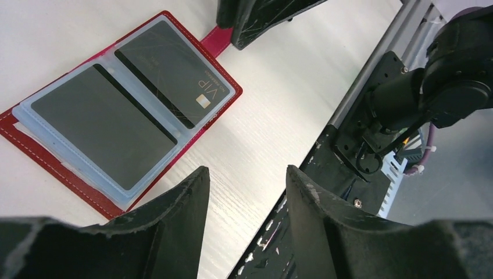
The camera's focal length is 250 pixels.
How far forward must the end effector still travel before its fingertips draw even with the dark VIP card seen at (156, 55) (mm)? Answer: About 109 mm along the axis.
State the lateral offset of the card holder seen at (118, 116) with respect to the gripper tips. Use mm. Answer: Probably 97 mm left.
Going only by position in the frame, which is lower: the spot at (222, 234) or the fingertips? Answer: The spot at (222, 234) is lower in the frame.
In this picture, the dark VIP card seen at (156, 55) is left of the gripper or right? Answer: Pretty sure it's left.
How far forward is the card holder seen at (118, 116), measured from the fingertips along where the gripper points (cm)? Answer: 5.4 cm along the approach axis.
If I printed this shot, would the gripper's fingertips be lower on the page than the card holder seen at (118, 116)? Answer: Yes.
